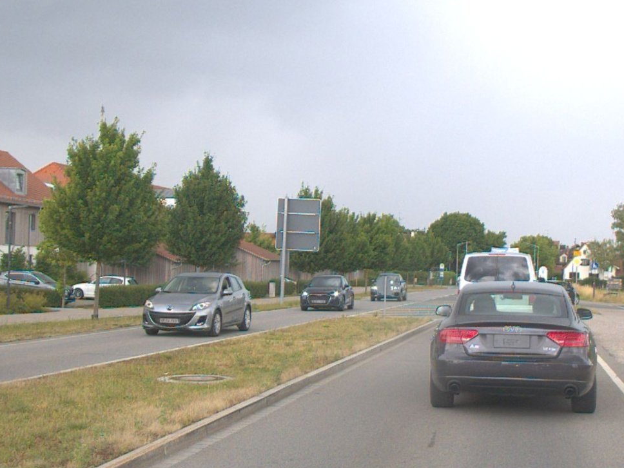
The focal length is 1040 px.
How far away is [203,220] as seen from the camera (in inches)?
1886

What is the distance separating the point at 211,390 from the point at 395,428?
2.86 metres

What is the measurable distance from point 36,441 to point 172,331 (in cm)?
1772

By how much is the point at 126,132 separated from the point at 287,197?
2225 centimetres

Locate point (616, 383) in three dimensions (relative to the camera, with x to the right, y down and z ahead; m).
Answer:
(4.28, 2.00, 14.65)

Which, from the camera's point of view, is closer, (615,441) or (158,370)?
(615,441)

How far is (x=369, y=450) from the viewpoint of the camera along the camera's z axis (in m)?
8.89

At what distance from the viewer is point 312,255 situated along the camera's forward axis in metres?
70.8

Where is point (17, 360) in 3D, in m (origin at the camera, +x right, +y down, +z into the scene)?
(-4.97, 2.03, 17.47)

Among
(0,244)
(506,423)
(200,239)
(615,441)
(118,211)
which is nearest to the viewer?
(615,441)

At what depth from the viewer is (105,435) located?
28.7 feet

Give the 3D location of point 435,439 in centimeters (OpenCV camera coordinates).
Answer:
(113, 180, 952)

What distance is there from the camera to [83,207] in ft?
117

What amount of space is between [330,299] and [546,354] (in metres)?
32.2

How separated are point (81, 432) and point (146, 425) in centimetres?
64

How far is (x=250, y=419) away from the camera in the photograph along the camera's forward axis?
10726 mm

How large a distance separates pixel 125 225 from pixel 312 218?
2384 centimetres

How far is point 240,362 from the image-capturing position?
632 inches

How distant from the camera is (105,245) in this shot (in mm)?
36340

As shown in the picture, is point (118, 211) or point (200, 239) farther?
point (200, 239)

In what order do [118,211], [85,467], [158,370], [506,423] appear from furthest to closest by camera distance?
[118,211], [158,370], [506,423], [85,467]

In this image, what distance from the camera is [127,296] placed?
5372cm
